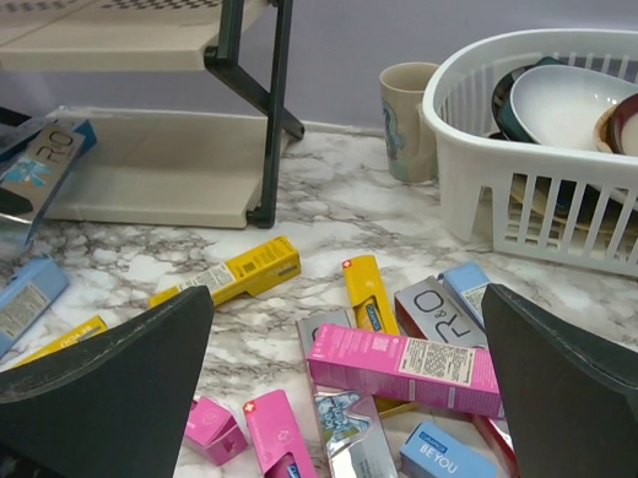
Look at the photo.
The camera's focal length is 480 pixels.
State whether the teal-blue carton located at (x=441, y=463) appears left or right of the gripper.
It's right for the teal-blue carton located at (x=441, y=463).

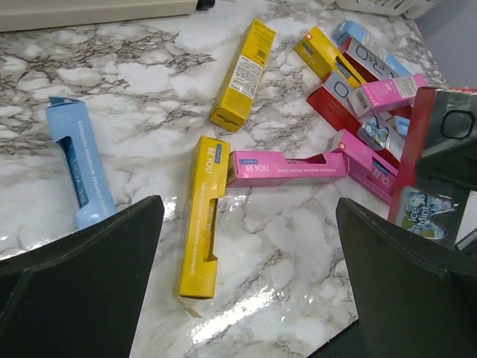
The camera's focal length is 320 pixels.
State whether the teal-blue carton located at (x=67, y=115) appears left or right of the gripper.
It's left for the teal-blue carton located at (x=67, y=115).

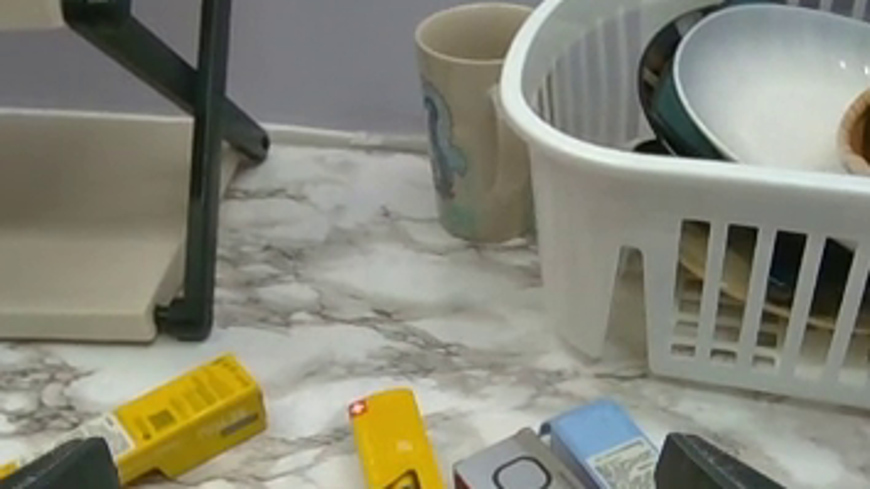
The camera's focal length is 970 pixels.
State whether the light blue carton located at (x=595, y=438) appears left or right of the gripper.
It's right for the light blue carton located at (x=595, y=438).

